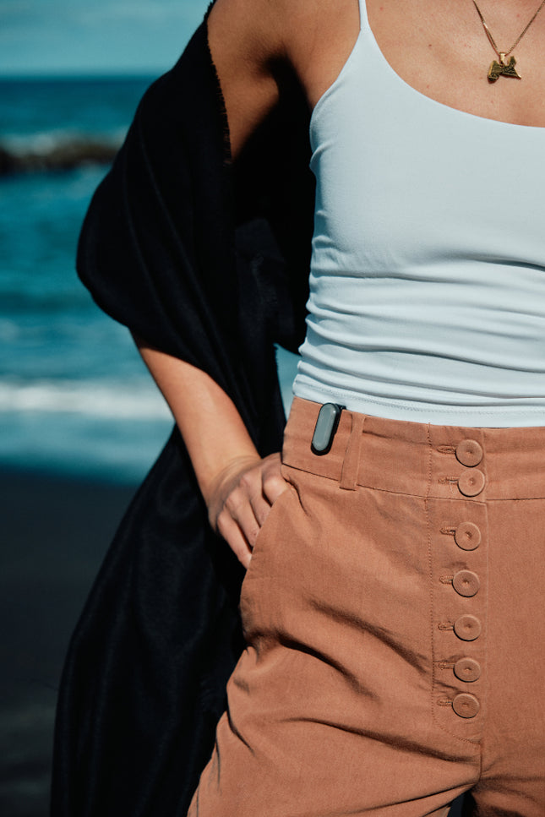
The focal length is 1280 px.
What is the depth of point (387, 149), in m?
0.992
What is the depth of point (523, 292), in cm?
98.4
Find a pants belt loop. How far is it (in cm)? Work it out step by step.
Position in the image: (352, 454)
Opposite edges: (346, 490), (358, 414)
Size in pixels = √((358 - 346)² + (490 - 414)²) = 77 px
Actual size ≈ 6.1 cm
Depth = focal length · actual size / size in pixels = 1280 · 6.1 / 77 = 101.4 cm
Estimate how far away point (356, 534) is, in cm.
100.1
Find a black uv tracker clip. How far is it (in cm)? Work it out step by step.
Position in the image: (325, 427)
Opposite edges: (318, 454), (334, 403)
Size in pixels = √((334 - 318)² + (454 - 403)²) = 53 px
Actual size ≈ 4.3 cm
Depth = focal length · actual size / size in pixels = 1280 · 4.3 / 53 = 103.8 cm
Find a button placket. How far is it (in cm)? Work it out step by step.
Position in the image: (461, 589)
Opposite edges: (461, 733), (464, 439)
Size in pixels = √((464 - 461)² + (733 - 439)²) = 294 px
Actual size ≈ 22.4 cm
Depth = focal length · actual size / size in pixels = 1280 · 22.4 / 294 = 97.5 cm
